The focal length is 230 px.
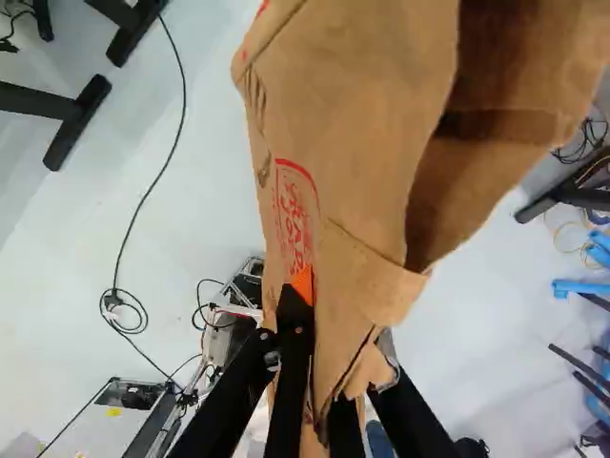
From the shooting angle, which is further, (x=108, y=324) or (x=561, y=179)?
(x=108, y=324)

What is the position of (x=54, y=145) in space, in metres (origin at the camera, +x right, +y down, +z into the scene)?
(-1.340, -0.478, 1.129)

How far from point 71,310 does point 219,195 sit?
1302mm

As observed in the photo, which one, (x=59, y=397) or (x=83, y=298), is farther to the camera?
(x=59, y=397)

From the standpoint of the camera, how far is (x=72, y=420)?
1299 mm

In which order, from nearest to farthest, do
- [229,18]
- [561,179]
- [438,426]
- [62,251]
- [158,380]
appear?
[438,426], [229,18], [561,179], [62,251], [158,380]

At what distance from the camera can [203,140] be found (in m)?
1.157

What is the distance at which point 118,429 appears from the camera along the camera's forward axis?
1256 millimetres

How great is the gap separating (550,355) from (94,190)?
3021mm

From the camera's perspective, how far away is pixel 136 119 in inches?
44.61

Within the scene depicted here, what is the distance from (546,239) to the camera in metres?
1.266

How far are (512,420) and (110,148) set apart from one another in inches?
125.57

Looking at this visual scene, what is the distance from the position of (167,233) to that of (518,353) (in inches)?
92.82

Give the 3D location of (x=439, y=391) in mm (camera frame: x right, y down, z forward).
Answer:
(883, 1074, 1569)

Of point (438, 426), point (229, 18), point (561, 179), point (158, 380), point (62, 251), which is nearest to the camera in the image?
point (438, 426)

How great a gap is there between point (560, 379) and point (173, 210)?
2.807 meters

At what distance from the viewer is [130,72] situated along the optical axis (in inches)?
42.20

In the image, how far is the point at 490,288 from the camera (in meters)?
1.359

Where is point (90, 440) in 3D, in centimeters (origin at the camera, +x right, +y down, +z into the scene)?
(-124.7, 113.0, 119.1)

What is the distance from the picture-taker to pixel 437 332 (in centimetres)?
145.4

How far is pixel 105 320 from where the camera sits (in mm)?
1459

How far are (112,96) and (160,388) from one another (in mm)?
1828

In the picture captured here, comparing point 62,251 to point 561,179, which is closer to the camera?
point 561,179
